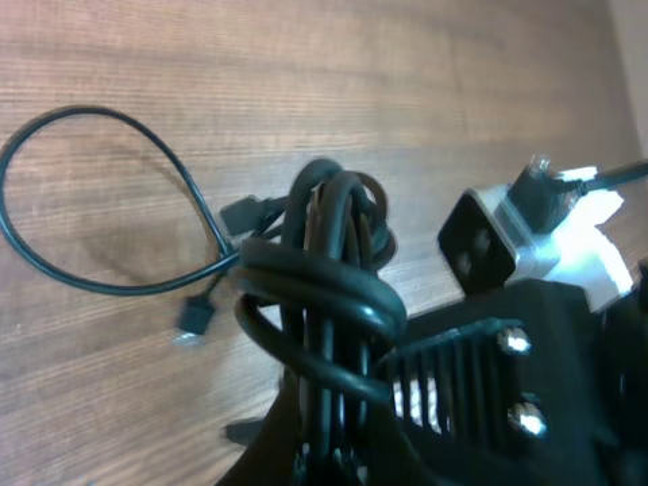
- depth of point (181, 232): 22.1 cm
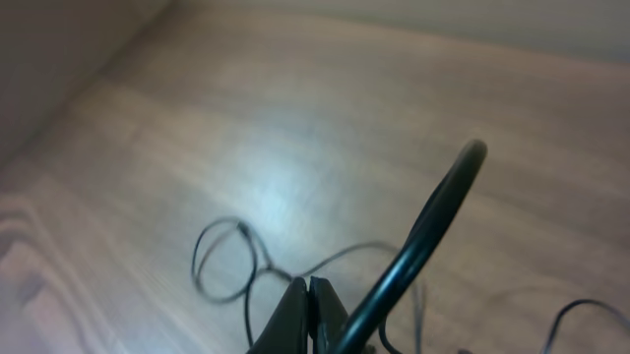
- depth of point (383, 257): 35.0 cm
